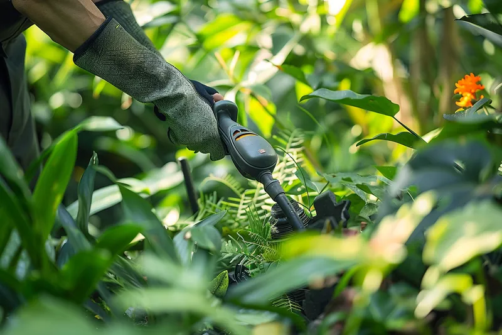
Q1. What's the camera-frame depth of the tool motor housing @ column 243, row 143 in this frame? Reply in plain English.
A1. 1258 millimetres, roughly.

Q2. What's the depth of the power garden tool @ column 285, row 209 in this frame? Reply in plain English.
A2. 1176 millimetres, roughly.

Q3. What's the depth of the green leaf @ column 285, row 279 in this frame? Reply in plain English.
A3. 867 millimetres, roughly.

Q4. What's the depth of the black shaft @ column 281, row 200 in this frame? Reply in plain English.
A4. 1194 millimetres, roughly.

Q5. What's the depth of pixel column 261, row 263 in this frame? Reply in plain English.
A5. 1166 millimetres, roughly.

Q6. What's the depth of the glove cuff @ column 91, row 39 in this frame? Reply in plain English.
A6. 1201 millimetres, roughly.

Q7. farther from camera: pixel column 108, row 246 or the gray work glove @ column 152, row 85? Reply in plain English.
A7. Looks like the gray work glove @ column 152, row 85.

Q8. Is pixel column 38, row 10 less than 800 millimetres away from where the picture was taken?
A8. No.

